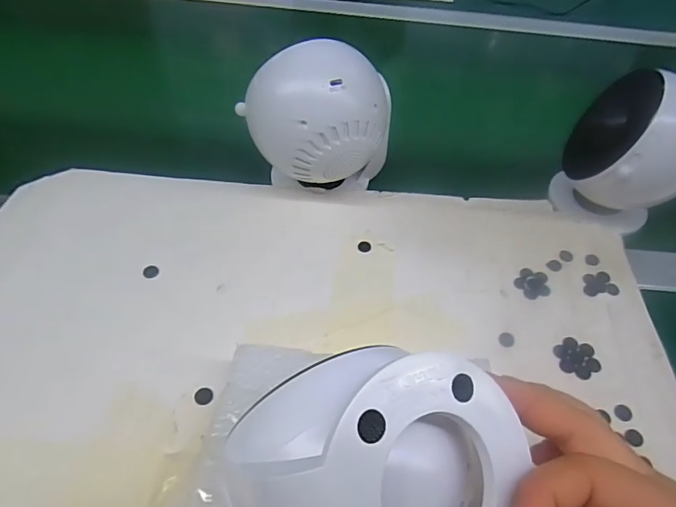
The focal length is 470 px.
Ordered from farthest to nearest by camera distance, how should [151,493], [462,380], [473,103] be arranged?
1. [473,103]
2. [151,493]
3. [462,380]

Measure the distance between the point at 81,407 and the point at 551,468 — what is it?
25.3 cm

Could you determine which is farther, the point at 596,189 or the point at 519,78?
the point at 519,78

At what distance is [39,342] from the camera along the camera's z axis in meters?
0.31

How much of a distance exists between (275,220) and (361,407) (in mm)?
247

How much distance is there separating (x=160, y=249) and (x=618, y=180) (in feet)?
1.13

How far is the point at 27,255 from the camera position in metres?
0.35

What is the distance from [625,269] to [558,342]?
94 mm

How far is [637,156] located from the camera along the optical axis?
12.37 inches

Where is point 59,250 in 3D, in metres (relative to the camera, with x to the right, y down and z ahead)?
(-0.200, -0.003, 0.357)

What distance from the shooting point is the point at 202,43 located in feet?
3.74

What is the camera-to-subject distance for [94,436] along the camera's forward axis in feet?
0.89

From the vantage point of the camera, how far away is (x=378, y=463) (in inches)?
5.70

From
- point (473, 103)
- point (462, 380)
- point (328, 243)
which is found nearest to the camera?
point (462, 380)

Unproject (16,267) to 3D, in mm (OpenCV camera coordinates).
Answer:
(-224, 9, 348)

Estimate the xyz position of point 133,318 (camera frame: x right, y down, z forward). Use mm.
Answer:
(-135, 43, 326)

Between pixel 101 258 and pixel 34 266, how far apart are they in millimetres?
43

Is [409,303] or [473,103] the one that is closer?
[409,303]

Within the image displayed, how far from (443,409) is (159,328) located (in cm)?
22.2

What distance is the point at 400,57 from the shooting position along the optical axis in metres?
1.23

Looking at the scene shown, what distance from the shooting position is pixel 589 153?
1.180 feet

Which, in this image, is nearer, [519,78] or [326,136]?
[326,136]

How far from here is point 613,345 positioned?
311 millimetres
